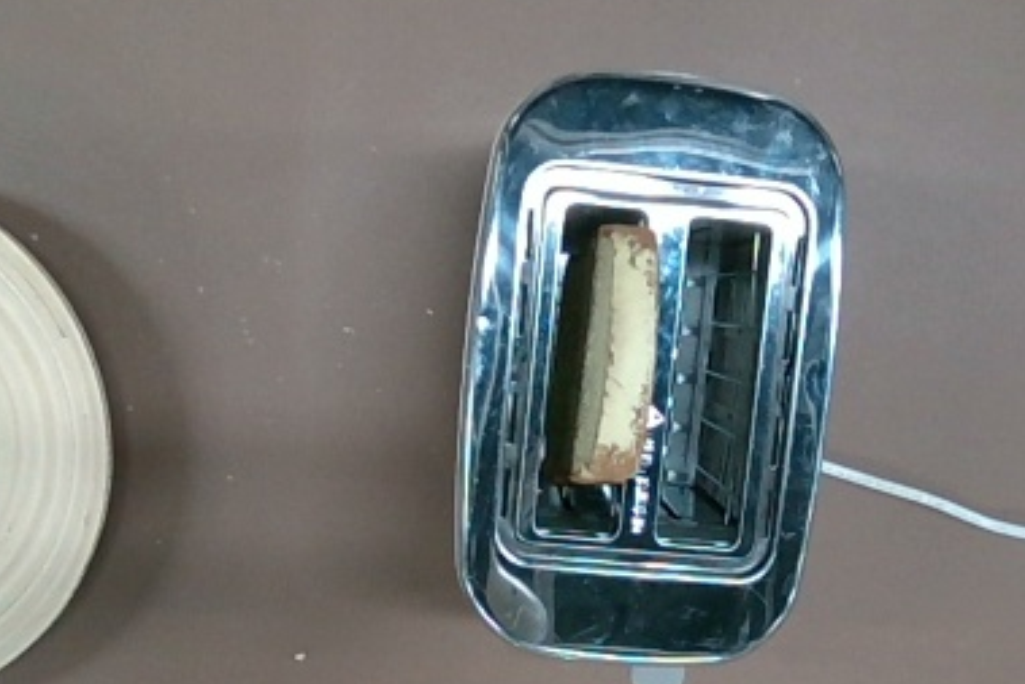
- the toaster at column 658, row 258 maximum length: 24.6 cm.
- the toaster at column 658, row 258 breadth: 15.6 cm.
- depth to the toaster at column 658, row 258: 40.6 cm.
